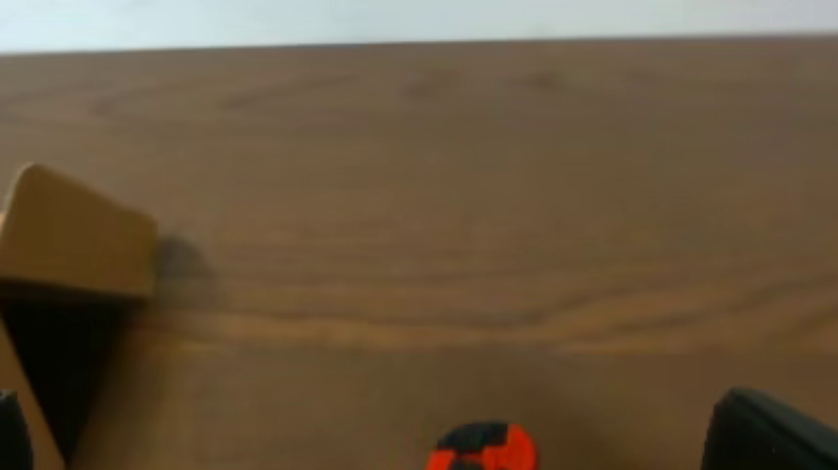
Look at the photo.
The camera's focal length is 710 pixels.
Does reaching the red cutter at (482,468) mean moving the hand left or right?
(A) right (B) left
A
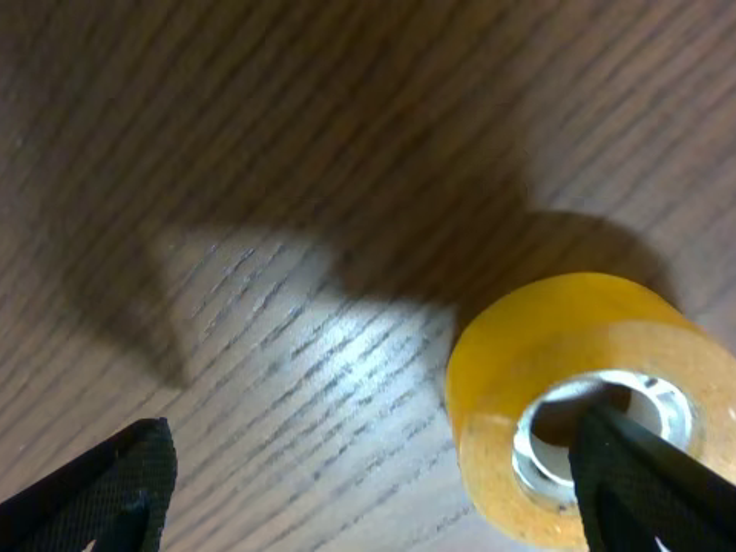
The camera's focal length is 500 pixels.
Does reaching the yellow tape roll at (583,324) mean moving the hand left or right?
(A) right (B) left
A
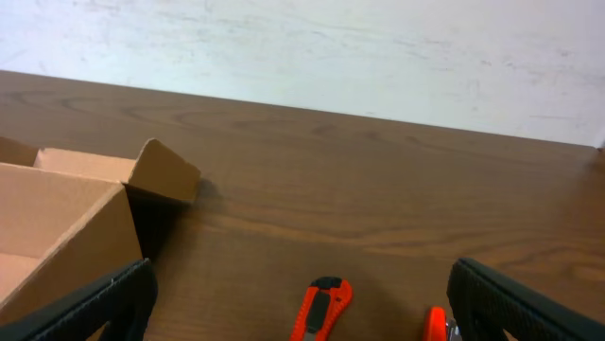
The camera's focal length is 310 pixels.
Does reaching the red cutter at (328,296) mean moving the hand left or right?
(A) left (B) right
B
